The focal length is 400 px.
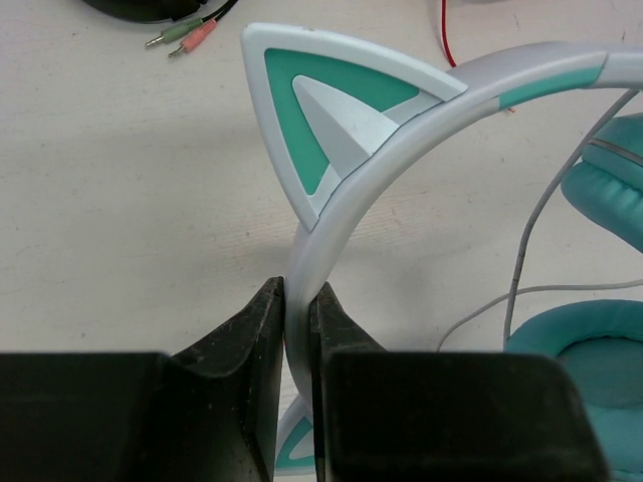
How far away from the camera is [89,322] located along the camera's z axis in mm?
271

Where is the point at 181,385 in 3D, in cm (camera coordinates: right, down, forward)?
(-1.5, 1.5, 4.3)

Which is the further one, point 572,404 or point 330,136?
point 330,136

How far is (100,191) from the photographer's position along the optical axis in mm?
281

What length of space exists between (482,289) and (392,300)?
76mm

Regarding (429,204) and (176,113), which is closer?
(176,113)

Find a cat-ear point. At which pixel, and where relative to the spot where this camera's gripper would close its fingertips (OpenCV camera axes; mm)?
[332, 110], offset (10, -50, -52)

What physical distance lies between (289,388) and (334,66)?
241 mm

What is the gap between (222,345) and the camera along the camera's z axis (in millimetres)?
85

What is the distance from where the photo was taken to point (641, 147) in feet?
0.373

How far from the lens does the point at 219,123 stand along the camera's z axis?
0.299 m

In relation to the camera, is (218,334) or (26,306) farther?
(26,306)

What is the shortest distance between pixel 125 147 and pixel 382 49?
0.822 ft

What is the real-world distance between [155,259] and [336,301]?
0.202m

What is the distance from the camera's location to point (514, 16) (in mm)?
346

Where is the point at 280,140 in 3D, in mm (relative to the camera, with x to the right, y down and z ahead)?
(-9, -27, 101)

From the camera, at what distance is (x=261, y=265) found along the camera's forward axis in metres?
0.292

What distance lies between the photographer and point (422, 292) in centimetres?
30.6
